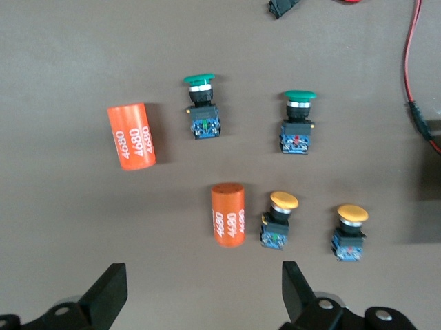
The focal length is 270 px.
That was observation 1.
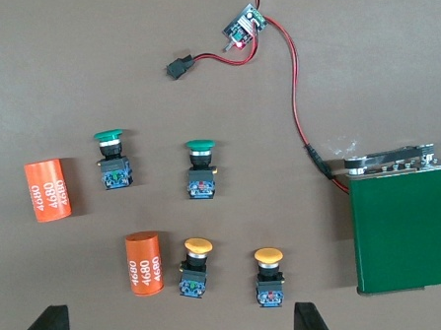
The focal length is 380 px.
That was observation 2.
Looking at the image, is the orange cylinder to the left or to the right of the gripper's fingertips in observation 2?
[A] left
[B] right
A
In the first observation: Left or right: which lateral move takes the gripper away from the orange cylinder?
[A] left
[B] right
B
